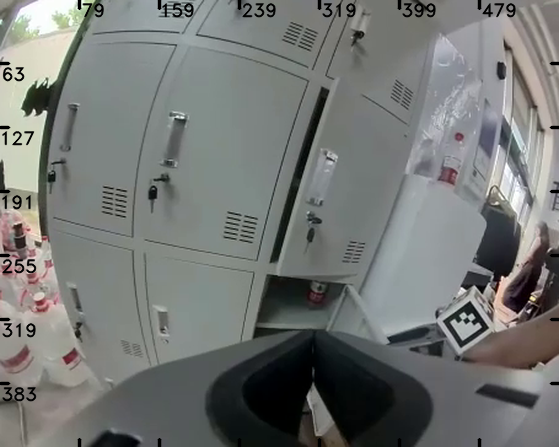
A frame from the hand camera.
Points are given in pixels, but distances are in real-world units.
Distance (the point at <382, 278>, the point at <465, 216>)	37.2 cm.
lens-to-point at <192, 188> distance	37.4 cm.
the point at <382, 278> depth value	47.4 cm.
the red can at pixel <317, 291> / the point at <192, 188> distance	54.0 cm.
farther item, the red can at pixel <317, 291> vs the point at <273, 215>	The red can at pixel <317, 291>.
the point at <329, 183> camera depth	36.2 cm.
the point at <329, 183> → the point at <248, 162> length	17.0 cm.
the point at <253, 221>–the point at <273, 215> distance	4.5 cm.
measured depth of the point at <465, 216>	44.1 cm.
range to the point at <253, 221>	41.1 cm.
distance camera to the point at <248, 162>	37.8 cm.
